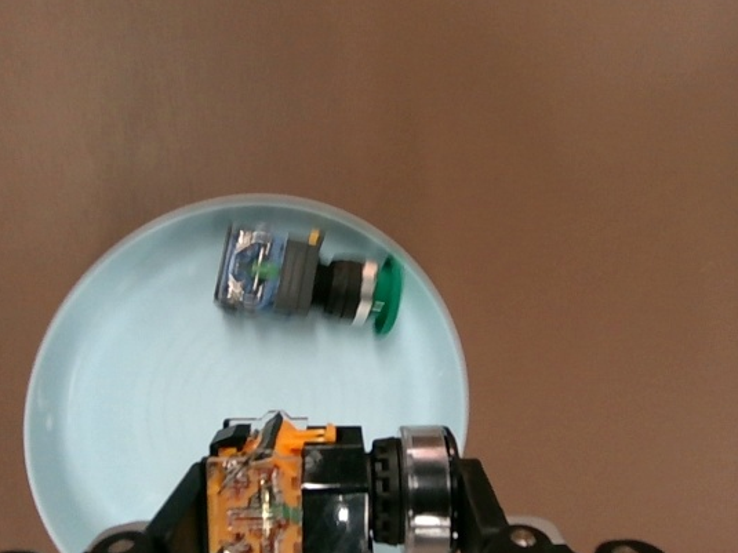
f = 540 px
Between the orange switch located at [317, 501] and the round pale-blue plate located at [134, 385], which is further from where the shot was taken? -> the round pale-blue plate
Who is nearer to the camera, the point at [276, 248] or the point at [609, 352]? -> the point at [276, 248]
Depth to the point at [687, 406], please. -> 30.5 centimetres
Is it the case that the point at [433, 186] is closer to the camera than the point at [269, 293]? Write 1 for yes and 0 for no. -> 0
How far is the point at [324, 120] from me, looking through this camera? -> 26.8 centimetres
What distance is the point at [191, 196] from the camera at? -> 24.7 centimetres
